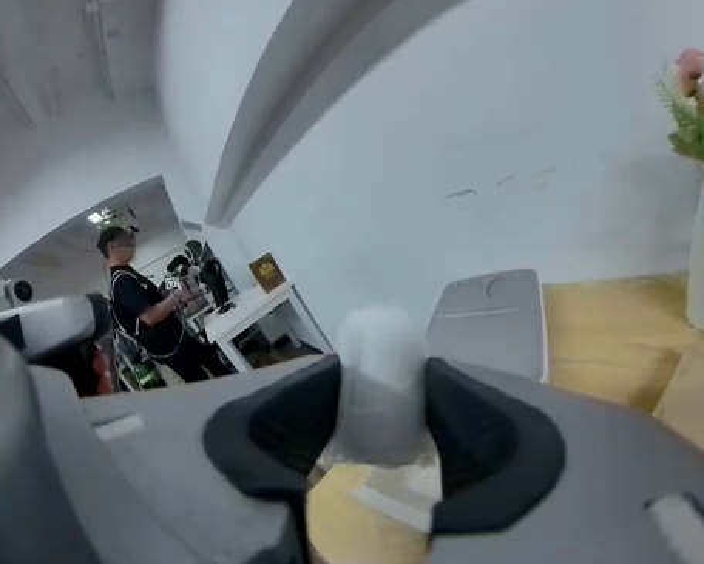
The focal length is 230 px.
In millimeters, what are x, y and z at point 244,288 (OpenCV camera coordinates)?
(-1072, 79, 2282)

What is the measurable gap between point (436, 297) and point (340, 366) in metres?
0.646

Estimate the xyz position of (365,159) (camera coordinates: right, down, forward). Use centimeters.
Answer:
(3.1, -33.8, 59.0)

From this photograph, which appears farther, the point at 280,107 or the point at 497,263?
the point at 280,107

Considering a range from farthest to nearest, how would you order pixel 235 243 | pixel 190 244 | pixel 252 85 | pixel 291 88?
pixel 235 243, pixel 190 244, pixel 291 88, pixel 252 85

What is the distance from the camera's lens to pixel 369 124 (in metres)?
0.512

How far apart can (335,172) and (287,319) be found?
176.5 centimetres

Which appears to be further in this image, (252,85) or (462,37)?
(252,85)

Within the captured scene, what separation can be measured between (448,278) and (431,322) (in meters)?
0.246

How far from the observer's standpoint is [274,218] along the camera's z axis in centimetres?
122.4

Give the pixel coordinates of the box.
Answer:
(399, 490)

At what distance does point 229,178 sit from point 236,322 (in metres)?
0.846

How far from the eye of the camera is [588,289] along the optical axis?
33.8 cm

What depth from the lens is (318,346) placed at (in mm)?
1744

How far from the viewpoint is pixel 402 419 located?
104 millimetres

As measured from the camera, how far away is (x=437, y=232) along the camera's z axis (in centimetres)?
56.2

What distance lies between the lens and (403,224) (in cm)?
62.8

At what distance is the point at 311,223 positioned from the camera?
3.204ft
